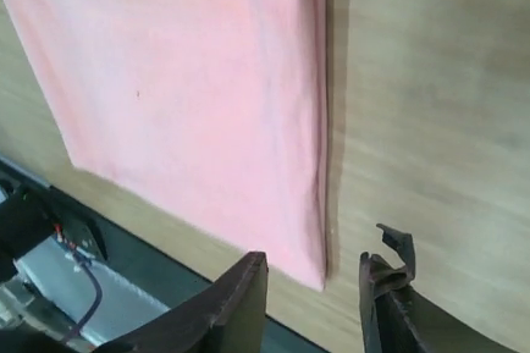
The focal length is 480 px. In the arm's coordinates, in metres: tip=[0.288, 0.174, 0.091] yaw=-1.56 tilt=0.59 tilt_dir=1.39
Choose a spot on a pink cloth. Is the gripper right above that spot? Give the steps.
Pink cloth: pixel (170, 26)
Spot straight below the gripper: (422, 133)
Gap right in the picture ~ -0.125 m
Gap up in the picture ~ 0.021 m
Picture right, in the arm's axes = (cos(yaw), sin(yaw)) = (cos(-1.56), sin(-1.56)) = (0.011, -1.000)
Picture up, in the arm's axes = (-sin(yaw), cos(yaw)) = (1.000, 0.011)
Move = gap right * picture right + gap up * picture up = -0.125 * (0.011, -1.000) + 0.021 * (1.000, 0.011) = (0.020, 0.125) m
Target = tip + move = (0.288, 0.174) + (0.020, 0.125) = (0.308, 0.299) m
Length of the move = sqrt(0.020**2 + 0.125**2) = 0.127 m
Lined up (within 0.02 m)? 0.127 >= 0.02, so no
